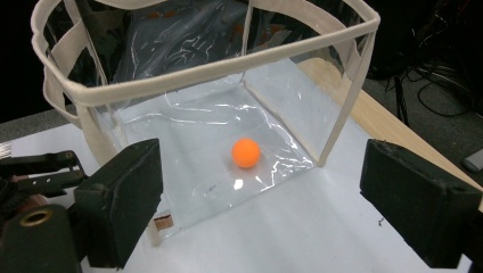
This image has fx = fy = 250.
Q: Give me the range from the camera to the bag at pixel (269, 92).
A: It's 43.2 cm away.
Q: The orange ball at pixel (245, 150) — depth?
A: 33.2 cm.
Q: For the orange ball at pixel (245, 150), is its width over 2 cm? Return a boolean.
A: true
